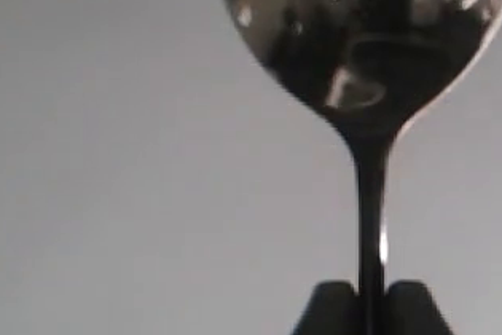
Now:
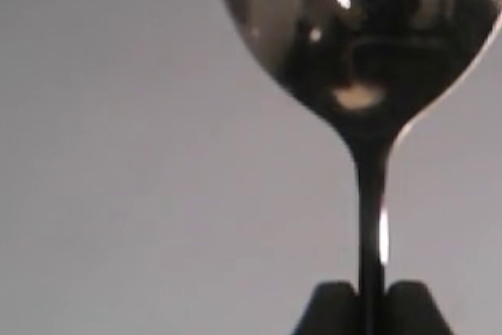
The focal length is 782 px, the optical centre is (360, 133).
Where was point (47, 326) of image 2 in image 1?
out of view
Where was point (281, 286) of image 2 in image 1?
[234, 245]
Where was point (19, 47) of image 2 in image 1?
out of view
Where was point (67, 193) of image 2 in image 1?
[24, 146]
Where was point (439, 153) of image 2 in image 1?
hidden
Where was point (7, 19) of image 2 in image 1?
out of view
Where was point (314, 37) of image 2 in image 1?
moved
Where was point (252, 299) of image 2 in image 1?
[205, 256]
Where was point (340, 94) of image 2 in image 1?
moved
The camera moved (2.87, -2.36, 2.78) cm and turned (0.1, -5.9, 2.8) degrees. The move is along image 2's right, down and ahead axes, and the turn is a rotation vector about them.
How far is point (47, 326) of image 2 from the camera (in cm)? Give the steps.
Same point in image 1: out of view, so can't triangulate
Depth by eye: about 59.6 cm
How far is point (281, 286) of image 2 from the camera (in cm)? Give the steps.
Same point in image 1: (234, 245)
Lens distortion: small
Corrected for the turn = (234, 245) rotated by (-0.1, 5.9, -2.8) degrees = (321, 249)
Disparity in x = 321 - 281 = 40 px
Pixels from centre = 321 - 360 = -39 px
Depth = (focal length * move right - pixels from centre * move ahead) / disparity = (782 * 2.87 - (-39) * 2.78) / 40 = (2244.34 - (-108.42)) / 40 = 2352.76 / 40 = 58.8 cm
